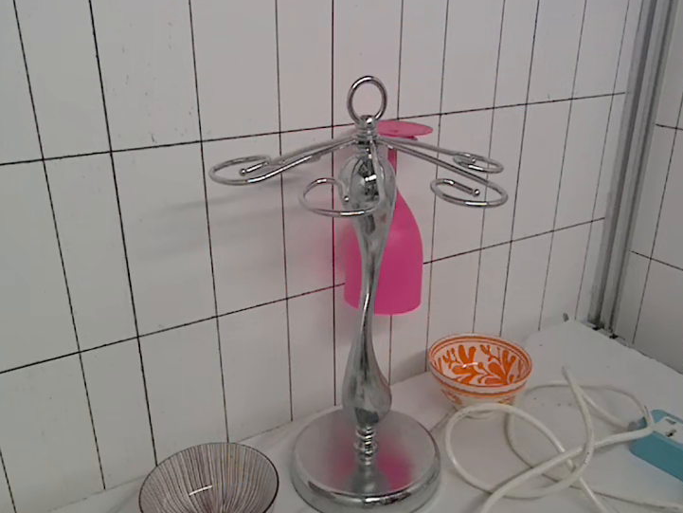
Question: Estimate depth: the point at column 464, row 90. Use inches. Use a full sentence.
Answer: The camera sees the point at column 464, row 90 at a depth of 27.0 inches.

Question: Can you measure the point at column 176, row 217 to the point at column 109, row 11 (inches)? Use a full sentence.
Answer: The straight-line distance between the point at column 176, row 217 and the point at column 109, row 11 is 6.3 inches.

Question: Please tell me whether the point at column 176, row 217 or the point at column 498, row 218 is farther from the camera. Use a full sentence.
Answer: Between the point at column 176, row 217 and the point at column 498, row 218, the object deeper in the scene is the point at column 498, row 218.

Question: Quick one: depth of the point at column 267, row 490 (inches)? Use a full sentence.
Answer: The depth of the point at column 267, row 490 is 20.4 inches.

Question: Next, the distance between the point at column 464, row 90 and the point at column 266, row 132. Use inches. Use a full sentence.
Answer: The real-world distance between the point at column 464, row 90 and the point at column 266, row 132 is approximately 8.9 inches.

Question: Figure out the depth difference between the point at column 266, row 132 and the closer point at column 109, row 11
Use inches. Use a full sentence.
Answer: Taking the point at column 109, row 11 as the reference, the point at column 266, row 132 is farther away by 3.6 inches.

